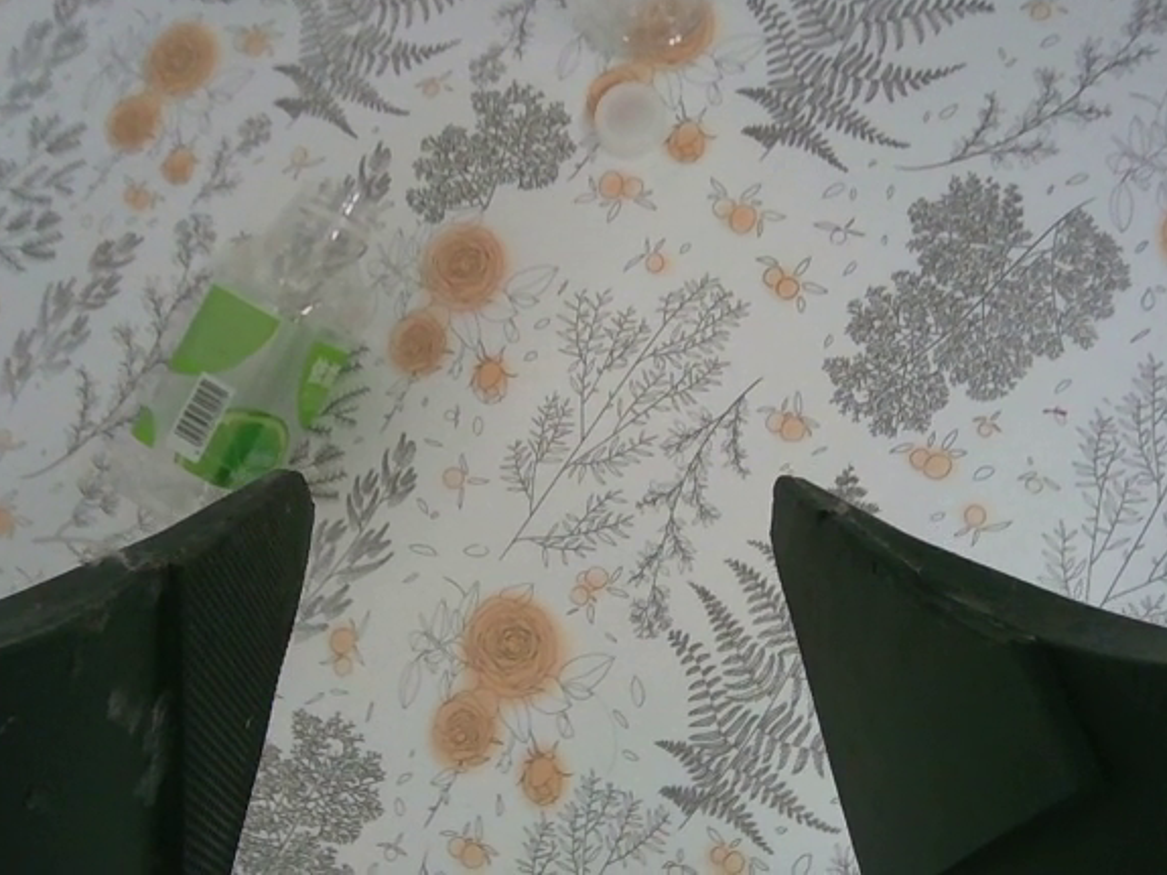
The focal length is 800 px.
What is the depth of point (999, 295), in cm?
33.2
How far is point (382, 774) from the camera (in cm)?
35.0
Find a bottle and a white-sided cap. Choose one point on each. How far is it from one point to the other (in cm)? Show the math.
Bottle: pixel (283, 315), depth ≈ 32.6 cm
White-sided cap: pixel (630, 118), depth ≈ 36.8 cm
Offset across the image ≈ 17.6 cm
Depth offset = 36.8 − 32.6 = 4.2 cm
Straight-line distance = √(offset across the image² + depth offset²) = √(17.6² + 4.2²) = 18.1 cm
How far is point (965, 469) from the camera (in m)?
0.326
